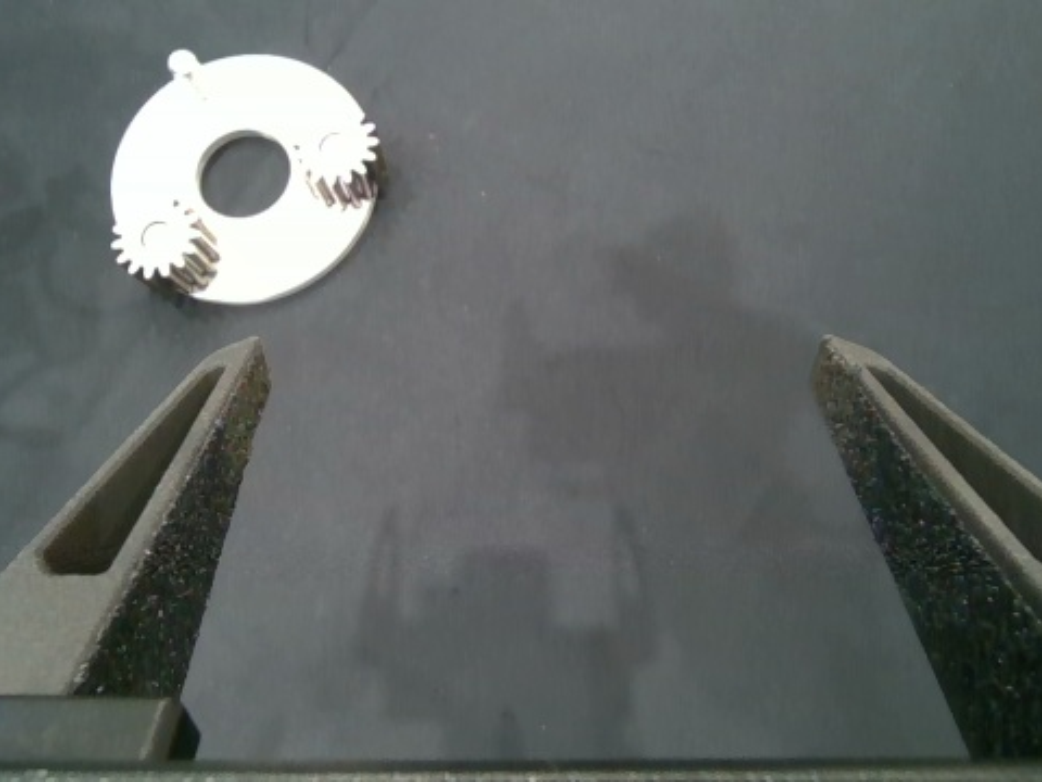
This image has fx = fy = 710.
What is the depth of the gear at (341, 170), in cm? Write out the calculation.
Actual span: about 3.7 cm
Edge pixels: (309, 182), (381, 156)
Apparent span = sqrt((381 - 309)^2 + (182 - 156)^2) = 77 px
Distance = focal length * actual span / apparent span = 710 * 3.7 / 77 = 34.1 cm
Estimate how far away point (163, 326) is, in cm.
35.2
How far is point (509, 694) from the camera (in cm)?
30.9
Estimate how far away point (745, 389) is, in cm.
33.2
